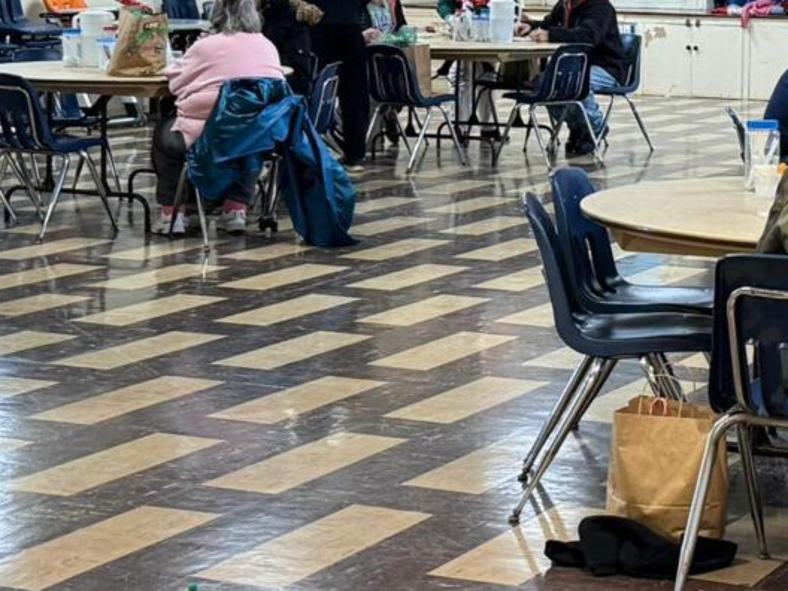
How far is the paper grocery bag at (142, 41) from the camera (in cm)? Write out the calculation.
Opposite edges: (138, 6), (138, 76)
Physical span ≈ 30.7 cm
Span in the image = 76 - 6 = 70 px
Focal length ≈ 1970 px
Distance = focal length * physical span / span in the image = 1970 * 30.7 / 70 = 864.0 cm
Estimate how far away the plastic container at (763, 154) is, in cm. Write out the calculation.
Opposite edges: (762, 119), (763, 197)
Physical span ≈ 19.7 cm
Span in the image = sqrt((763 - 762)^2 + (197 - 119)^2) = 78 px
Distance = focal length * physical span / span in the image = 1970 * 19.7 / 78 = 497.6 cm
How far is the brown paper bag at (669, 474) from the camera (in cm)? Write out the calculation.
Opposite edges: (666, 399), (667, 535)
Physical span ≈ 28.7 cm
Span in the image = sqrt((667 - 666)^2 + (535 - 399)^2) = 136 px
Distance = focal length * physical span / span in the image = 1970 * 28.7 / 136 = 415.7 cm
